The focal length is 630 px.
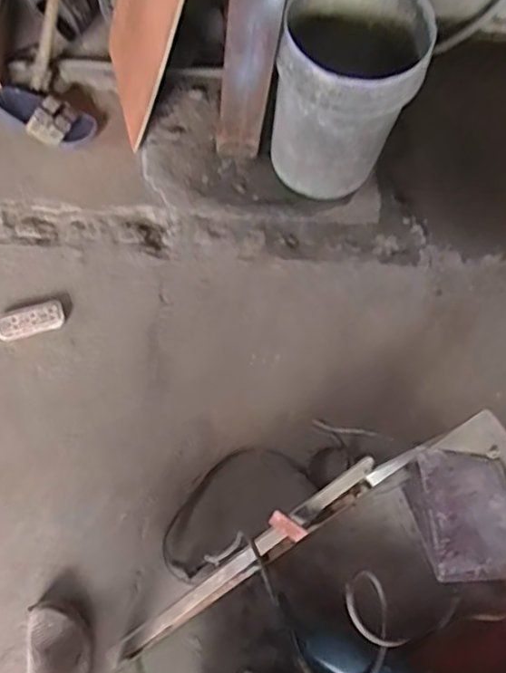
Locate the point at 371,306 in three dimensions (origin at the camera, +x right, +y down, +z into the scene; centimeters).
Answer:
(26.0, -6.4, 140.6)

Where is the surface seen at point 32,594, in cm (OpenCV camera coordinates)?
(-42.2, 49.5, 115.9)

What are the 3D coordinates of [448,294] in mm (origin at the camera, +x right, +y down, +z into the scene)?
(447, -94, 1475)

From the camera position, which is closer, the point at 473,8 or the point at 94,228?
the point at 94,228

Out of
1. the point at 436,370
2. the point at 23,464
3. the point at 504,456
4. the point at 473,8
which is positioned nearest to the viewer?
the point at 504,456

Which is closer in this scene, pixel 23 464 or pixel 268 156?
pixel 23 464

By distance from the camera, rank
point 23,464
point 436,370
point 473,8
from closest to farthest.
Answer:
point 23,464
point 436,370
point 473,8

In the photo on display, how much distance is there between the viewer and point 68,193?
58.43 inches

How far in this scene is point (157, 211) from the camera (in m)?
1.428

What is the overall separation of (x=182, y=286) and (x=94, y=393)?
1.003ft

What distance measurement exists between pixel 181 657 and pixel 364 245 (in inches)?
41.26

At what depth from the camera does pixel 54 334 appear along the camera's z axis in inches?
51.92

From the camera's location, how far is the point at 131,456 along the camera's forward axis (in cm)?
126.1

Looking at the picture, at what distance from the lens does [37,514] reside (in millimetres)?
1203

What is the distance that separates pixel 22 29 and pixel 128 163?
1.247 feet

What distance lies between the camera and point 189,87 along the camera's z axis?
1519 mm

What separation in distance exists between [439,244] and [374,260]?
172 millimetres

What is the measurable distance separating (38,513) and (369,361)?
748mm

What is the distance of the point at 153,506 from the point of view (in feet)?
4.050

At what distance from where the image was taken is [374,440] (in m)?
1.333

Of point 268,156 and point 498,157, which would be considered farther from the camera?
point 498,157

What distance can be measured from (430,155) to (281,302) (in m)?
0.557

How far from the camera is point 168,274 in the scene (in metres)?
1.402
